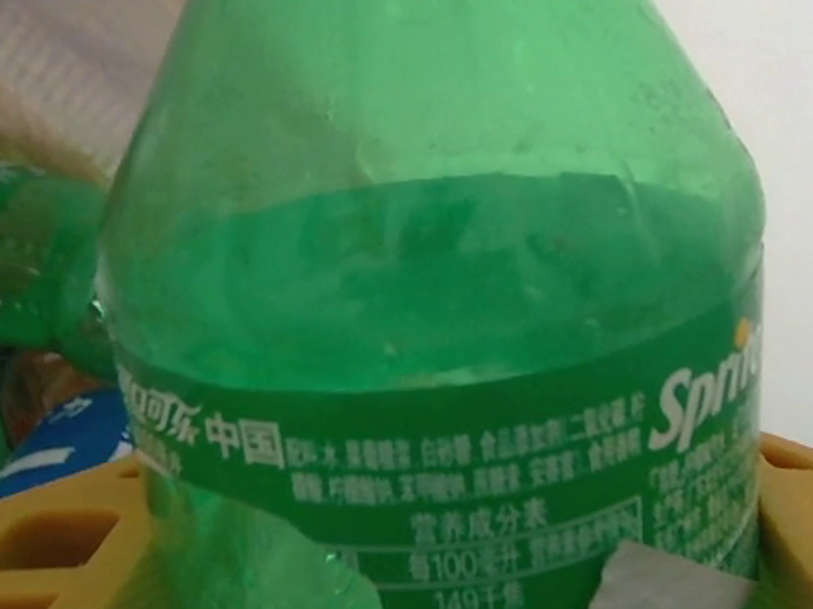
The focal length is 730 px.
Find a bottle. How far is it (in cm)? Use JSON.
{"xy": [430, 271], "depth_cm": 5.5}
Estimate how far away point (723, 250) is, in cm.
6.2
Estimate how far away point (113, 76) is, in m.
0.233
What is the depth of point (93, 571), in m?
0.061
